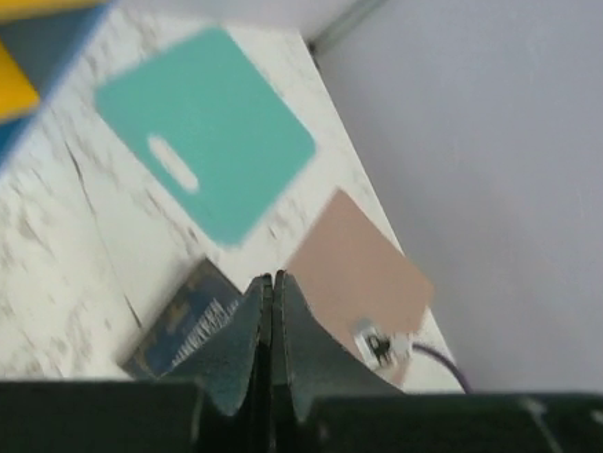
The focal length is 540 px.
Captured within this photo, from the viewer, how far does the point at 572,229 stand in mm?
823

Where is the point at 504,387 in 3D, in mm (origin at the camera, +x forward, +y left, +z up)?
(935, -347, -276)

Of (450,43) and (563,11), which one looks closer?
(563,11)

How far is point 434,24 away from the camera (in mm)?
889

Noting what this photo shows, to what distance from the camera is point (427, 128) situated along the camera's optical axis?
3.054 feet

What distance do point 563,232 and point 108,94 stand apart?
2.232 feet

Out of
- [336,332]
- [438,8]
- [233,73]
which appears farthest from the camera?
[438,8]

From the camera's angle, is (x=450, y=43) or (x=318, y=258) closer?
(x=318, y=258)

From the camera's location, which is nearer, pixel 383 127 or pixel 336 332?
pixel 336 332

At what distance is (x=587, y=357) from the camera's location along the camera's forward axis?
84.6 centimetres

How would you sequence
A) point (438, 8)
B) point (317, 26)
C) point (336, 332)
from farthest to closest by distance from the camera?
1. point (317, 26)
2. point (438, 8)
3. point (336, 332)

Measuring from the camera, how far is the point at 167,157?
65.3cm

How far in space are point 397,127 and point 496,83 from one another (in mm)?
184

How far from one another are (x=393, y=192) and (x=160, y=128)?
48.0 centimetres

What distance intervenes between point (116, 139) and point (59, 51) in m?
0.24

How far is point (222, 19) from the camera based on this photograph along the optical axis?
32.25 inches

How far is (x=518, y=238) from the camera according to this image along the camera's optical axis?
2.868 ft

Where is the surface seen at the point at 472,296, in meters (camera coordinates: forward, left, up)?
(0.938, -0.294, -0.120)

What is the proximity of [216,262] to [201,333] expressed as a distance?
103mm

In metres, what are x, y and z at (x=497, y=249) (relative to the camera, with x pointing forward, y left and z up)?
(0.898, -0.322, -0.038)

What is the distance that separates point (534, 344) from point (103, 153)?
725 mm

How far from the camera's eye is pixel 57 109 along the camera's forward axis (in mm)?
572

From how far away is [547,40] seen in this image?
31.20 inches
